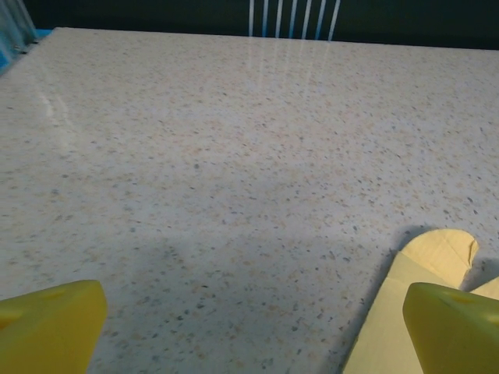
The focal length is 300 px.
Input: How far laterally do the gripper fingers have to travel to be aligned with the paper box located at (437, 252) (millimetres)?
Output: right: 114
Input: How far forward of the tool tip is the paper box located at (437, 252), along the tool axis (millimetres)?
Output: 82
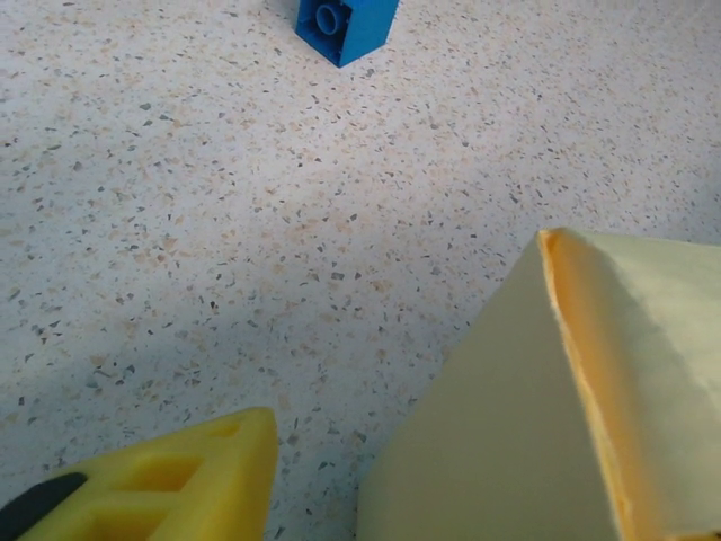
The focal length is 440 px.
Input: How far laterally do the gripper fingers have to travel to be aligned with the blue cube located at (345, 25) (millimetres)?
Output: left: 12
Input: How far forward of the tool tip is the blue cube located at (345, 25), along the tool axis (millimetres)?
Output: 172
